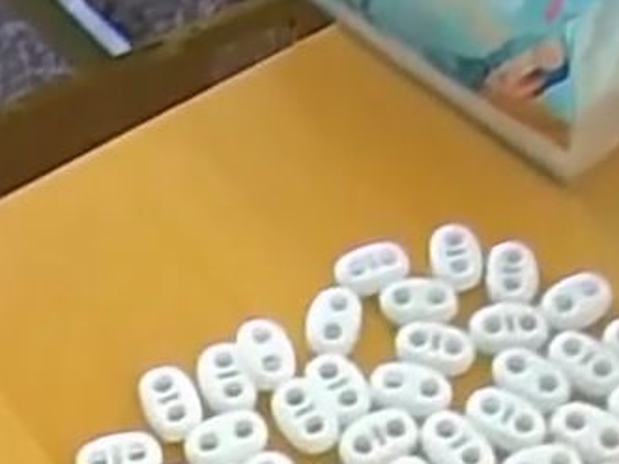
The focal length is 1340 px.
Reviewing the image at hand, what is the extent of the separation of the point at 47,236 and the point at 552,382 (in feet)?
0.509

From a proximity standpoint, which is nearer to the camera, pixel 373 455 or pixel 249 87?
pixel 373 455

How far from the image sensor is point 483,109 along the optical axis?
0.420 meters

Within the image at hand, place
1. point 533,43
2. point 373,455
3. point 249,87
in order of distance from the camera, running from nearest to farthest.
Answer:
point 373,455 < point 533,43 < point 249,87

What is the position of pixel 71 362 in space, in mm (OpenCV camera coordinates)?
(-66, 36, 374)

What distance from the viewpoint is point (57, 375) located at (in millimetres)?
373

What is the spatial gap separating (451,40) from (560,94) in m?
0.043

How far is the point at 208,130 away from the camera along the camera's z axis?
16.92 inches

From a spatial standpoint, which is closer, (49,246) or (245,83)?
(49,246)

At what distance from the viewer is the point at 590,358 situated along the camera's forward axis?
0.375 meters

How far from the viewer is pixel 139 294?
38.8cm

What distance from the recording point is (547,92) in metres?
0.400

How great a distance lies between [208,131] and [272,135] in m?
0.021

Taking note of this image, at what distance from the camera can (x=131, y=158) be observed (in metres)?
0.423

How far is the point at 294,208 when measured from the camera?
0.407m

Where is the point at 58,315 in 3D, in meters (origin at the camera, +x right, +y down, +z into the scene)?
(-0.072, 0.024, 0.386)

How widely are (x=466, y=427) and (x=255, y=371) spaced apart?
6.0 centimetres

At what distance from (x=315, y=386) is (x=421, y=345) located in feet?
0.108

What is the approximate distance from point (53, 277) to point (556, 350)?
0.147 m

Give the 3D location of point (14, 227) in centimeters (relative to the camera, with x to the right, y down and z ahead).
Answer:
(-8.9, -0.1, 40.6)

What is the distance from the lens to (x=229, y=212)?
0.408 metres

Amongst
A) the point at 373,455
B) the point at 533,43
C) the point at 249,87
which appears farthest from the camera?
the point at 249,87
